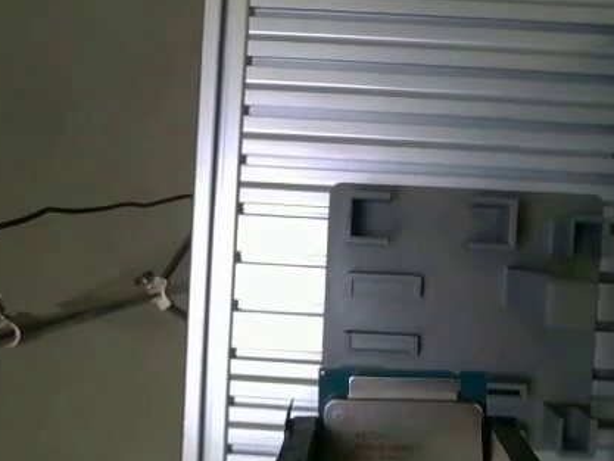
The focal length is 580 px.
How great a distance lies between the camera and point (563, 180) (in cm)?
45.3

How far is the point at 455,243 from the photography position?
17.93 inches

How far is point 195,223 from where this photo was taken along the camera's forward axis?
0.484 meters

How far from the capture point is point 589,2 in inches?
17.87

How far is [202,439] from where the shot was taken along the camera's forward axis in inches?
18.99

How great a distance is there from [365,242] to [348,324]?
0.245 feet

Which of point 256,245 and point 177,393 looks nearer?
point 256,245

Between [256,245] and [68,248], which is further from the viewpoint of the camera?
[68,248]

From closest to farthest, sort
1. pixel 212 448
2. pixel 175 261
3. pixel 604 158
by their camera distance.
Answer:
pixel 604 158, pixel 212 448, pixel 175 261

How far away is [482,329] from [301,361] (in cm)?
14.9

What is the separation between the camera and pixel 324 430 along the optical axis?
154 mm

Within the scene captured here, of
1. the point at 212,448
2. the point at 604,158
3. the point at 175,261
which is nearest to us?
the point at 604,158

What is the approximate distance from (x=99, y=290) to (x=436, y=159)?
1.103m

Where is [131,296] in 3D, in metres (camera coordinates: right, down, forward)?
(-0.261, 0.101, 0.894)

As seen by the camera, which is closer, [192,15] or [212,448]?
[212,448]

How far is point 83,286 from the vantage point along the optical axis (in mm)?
1386

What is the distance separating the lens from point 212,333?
19.01 inches

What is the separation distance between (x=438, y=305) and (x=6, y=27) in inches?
53.44

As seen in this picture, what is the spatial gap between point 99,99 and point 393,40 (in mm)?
1080

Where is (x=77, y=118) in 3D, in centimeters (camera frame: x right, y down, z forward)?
(-52.6, -25.6, 139.7)

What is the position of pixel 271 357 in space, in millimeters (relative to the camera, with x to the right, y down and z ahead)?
(-28, 104, 478)

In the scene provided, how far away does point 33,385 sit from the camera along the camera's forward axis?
1.396 m

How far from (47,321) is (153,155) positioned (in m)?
0.779
